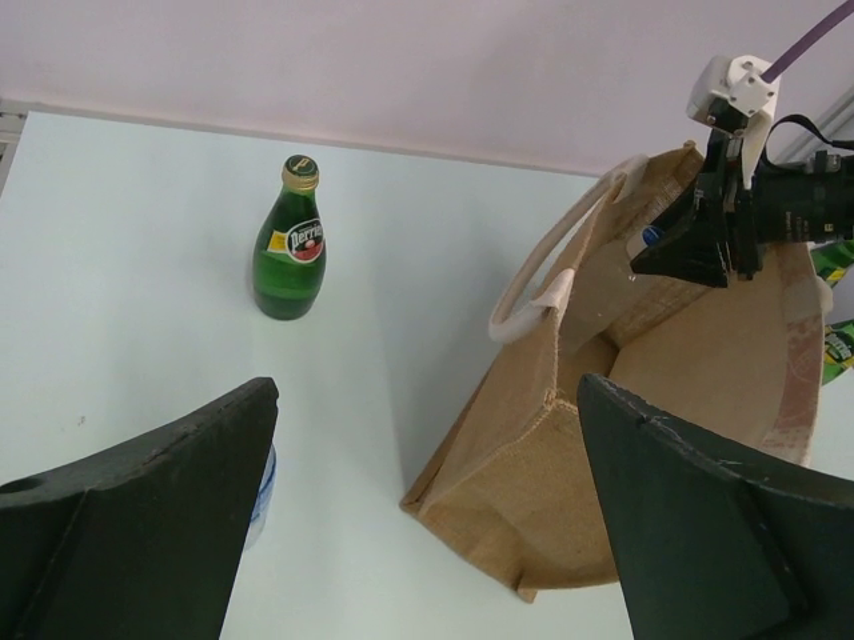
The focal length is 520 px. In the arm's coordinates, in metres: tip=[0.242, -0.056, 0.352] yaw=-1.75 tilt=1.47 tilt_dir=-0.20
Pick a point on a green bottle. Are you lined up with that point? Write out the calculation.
Green bottle: pixel (288, 259)
Spot straight below the gripper: (314, 570)
Error right in the image ≈ -0.060 m
Error up in the image ≈ 0.233 m
Image right, in the arm's axes = (cos(yaw), sin(yaw)) = (cos(-1.75), sin(-1.75)) = (-0.178, -0.984)
Image up, in the arm's axes = (-sin(yaw), cos(yaw)) = (0.984, -0.178)
Move = error right · image right + error up · image up = -0.060 · (-0.178, -0.984) + 0.233 · (0.984, -0.178) = (0.240, 0.018) m
Target = tip + move = (0.242, -0.056) + (0.240, 0.018) = (0.482, -0.038) m
Length of the move = √(0.240² + 0.018²) = 0.241 m
Lined up (within 0.02 m)? 0.241 ≥ 0.02, so no
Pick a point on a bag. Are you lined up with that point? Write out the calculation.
Bag: pixel (727, 359)
Spot straight below the gripper: (314, 570)
Error right in the image ≈ 0.332 m
Error up in the image ≈ 0.163 m
Image right, in the arm's axes = (cos(yaw), sin(yaw)) = (cos(-1.75), sin(-1.75)) = (-0.178, -0.984)
Image up, in the arm's axes = (-sin(yaw), cos(yaw)) = (0.984, -0.178)
Move = error right · image right + error up · image up = 0.332 · (-0.178, -0.984) + 0.163 · (0.984, -0.178) = (0.101, -0.356) m
Target = tip + move = (0.242, -0.056) + (0.101, -0.356) = (0.343, -0.412) m
Length of the move = √(0.101² + (-0.356)²) = 0.370 m
Lined up (within 0.02 m)? 0.370 ≥ 0.02, so no
